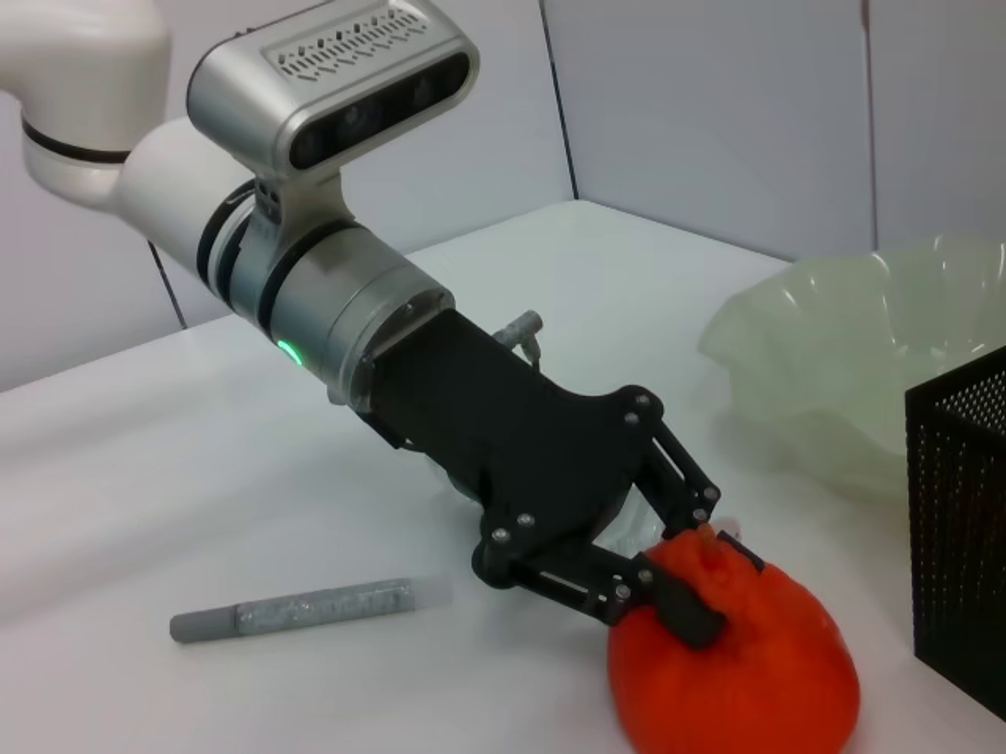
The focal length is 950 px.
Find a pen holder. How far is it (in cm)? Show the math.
Position in the image: (954, 412)
Edges: (955, 369), (955, 684)
Size in pixels = 684 - 369 = 315 px
Actual size ≈ 11.0 cm
Depth = focal length × actual size / size in pixels = 950 × 11.0 / 315 = 33.2 cm
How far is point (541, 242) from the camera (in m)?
0.864
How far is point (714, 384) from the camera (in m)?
0.564
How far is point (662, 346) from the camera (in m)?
0.624
